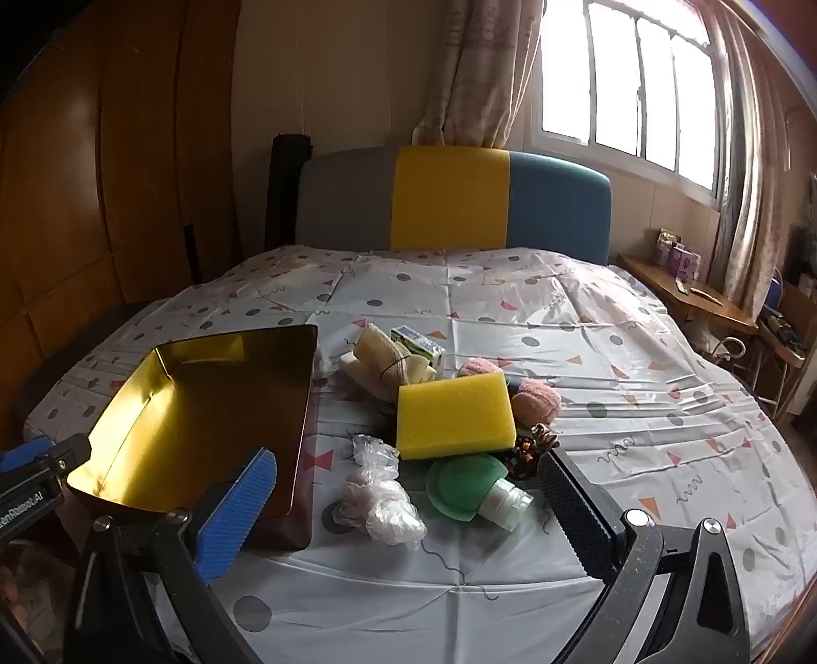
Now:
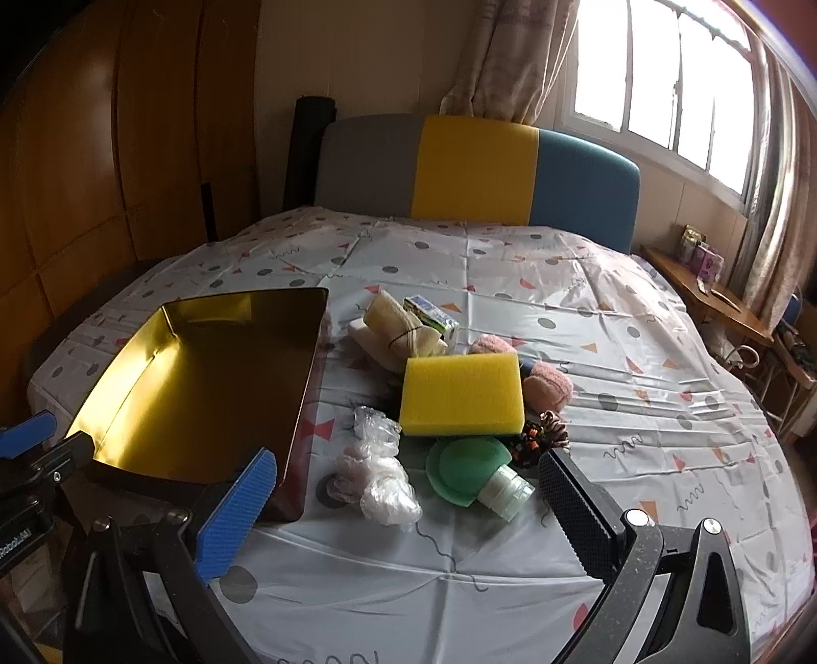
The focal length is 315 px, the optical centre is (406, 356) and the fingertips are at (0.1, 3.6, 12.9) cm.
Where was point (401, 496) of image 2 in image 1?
[404, 515]
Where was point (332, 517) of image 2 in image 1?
[340, 542]
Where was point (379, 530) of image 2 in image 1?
[386, 550]
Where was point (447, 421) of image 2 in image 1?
[442, 442]
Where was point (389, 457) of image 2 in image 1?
[390, 480]
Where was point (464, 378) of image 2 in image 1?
[455, 400]
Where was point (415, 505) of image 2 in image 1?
[420, 523]
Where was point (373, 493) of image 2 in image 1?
[378, 515]
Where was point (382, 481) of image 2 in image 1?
[385, 504]
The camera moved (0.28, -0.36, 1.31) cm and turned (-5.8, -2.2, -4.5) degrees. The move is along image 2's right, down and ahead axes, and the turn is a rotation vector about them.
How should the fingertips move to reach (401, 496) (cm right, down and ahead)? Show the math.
Same point in image 1: (404, 515)
Lens distortion: too large to triangulate
Estimated depth ~ 19.9 cm
Right of the camera ~ -0.3 cm
Down from the camera ~ 9.5 cm
Offset = (right, down, depth) - fingertips = (-0.3, 9.5, 19.9) - (0.1, 3.6, 12.9) = (-0.4, 5.9, 7.0) cm
Would closing now pinch that exact spot? no
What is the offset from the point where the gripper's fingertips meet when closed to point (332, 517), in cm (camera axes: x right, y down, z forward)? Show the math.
Same point in image 1: (340, 542)
Lens distortion: too large to triangulate
Estimated depth ~ 21.3 cm
Right of the camera ~ -5.6 cm
Down from the camera ~ 12.3 cm
Offset = (right, down, depth) - fingertips = (-5.6, 12.3, 21.3) - (0.1, 3.6, 12.9) = (-5.7, 8.7, 8.4) cm
Would closing now pinch that exact spot? no
